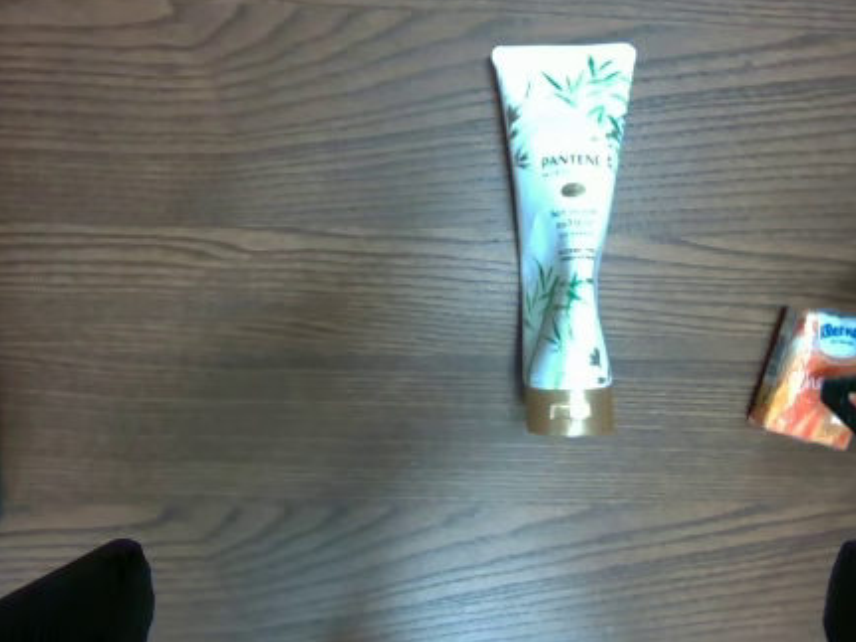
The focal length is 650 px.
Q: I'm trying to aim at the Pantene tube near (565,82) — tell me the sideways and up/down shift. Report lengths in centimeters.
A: Right by 4.8 cm and up by 4.9 cm.
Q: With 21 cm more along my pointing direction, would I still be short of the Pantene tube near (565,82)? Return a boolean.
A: True
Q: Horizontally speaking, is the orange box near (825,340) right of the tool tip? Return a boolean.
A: True
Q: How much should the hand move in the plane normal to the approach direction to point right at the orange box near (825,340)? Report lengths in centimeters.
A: Right by 20.0 cm and down by 8.5 cm.
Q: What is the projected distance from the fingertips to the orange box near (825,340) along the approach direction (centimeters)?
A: Approximately 26.1 cm.
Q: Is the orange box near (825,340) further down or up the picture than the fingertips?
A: Up.
